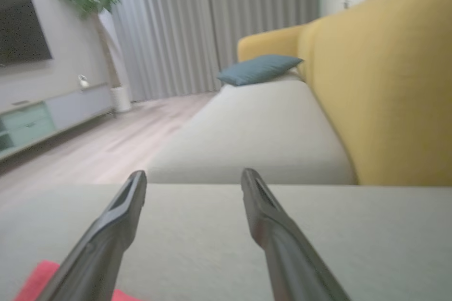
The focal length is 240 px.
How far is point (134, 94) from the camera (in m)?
4.335
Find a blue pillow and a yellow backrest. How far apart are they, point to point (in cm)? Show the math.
Blue pillow: at (258, 70), depth ≈ 158.1 cm
Yellow backrest: at (403, 65), depth ≈ 38.6 cm
Gap in the image plane ≈ 44.3 cm
Depth gap = 158.1 - 38.6 = 119.5 cm
Distance = √(gap in the image plane² + depth gap²) = √(44.3² + 119.5²) = 127.4 cm
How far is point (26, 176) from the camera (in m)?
1.844
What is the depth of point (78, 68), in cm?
315.5
